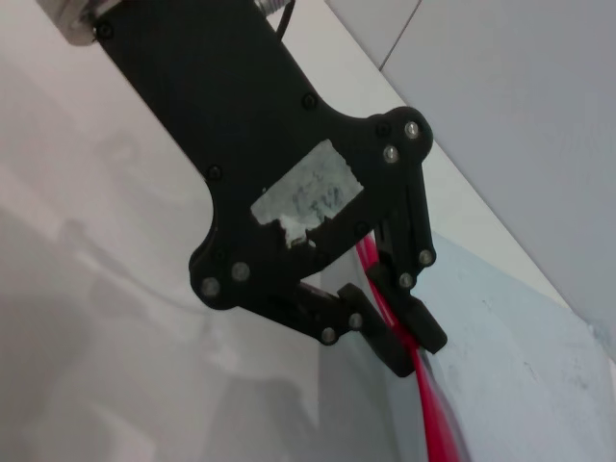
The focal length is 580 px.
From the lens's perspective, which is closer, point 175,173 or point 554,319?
point 175,173

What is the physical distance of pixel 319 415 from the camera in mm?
291

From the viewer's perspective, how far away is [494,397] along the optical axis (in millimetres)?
347

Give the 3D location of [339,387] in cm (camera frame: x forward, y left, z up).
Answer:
(30.8, -1.3, -8.2)

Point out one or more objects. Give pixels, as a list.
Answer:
- zipper (435, 417)

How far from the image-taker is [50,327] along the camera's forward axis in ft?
0.87

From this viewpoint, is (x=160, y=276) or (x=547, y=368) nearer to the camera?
(x=160, y=276)

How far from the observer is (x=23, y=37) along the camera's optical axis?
393 mm

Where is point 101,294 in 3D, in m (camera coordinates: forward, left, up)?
(0.287, 0.104, -0.030)

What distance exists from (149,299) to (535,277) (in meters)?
0.30

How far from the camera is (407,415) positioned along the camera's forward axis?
314 mm

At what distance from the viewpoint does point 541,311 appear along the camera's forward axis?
428 millimetres

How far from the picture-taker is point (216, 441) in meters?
0.26

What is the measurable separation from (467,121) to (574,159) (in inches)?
4.18

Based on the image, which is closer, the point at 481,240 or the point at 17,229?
the point at 17,229

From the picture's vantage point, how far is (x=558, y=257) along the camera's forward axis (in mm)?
454

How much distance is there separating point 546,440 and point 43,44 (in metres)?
0.41

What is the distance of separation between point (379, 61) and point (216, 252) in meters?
0.49
